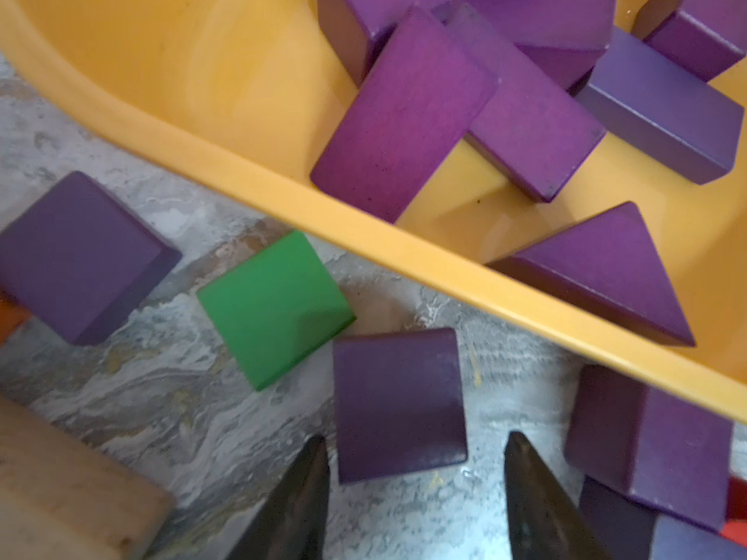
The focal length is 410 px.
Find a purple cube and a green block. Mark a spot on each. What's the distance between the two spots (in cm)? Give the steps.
Purple cube: pixel (398, 400), depth ≈ 9.4 cm
Green block: pixel (275, 308), depth ≈ 10.6 cm
Offset across the image ≈ 3.7 cm
Depth offset = 10.6 − 9.4 = 1.2 cm
Distance = √(offset across the image² + depth offset²) = √(3.7² + 1.2²) = 3.9 cm
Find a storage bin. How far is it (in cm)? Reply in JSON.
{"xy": [408, 242], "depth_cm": 6.4}
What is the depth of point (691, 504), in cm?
10.2
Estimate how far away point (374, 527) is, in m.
0.113
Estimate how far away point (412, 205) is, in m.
0.132
